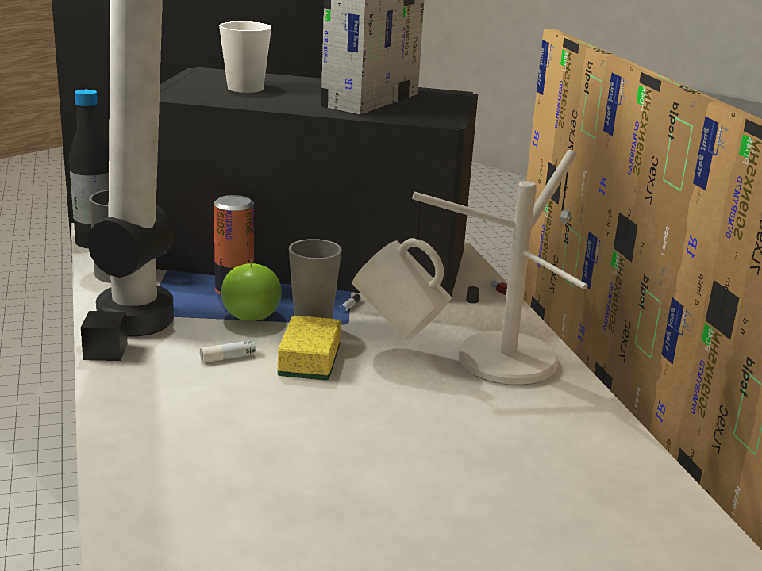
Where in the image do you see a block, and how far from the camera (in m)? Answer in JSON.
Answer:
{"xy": [104, 335], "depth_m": 1.205}

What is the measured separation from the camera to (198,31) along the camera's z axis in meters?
1.891

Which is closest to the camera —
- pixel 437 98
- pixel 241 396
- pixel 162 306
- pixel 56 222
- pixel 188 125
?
pixel 241 396

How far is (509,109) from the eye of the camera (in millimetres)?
4841

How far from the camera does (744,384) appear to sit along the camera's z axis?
125.3cm

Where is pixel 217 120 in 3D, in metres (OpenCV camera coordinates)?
(-0.220, -0.221, 1.370)

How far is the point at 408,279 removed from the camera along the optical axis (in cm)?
120.5

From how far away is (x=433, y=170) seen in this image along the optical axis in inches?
52.98

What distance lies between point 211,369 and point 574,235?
0.710m

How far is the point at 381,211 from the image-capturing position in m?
1.381

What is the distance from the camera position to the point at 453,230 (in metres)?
1.378

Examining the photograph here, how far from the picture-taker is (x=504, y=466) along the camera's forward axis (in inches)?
41.61

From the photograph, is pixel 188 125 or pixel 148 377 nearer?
pixel 148 377

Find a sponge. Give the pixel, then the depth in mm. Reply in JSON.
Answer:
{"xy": [309, 347], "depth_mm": 1199}

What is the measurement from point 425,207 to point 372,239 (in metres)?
0.088

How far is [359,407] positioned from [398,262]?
0.593 ft

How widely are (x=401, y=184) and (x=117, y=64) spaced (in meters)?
0.402

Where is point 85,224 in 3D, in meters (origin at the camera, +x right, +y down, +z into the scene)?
(-0.439, -0.091, 1.515)

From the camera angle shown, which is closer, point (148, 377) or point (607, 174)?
point (148, 377)
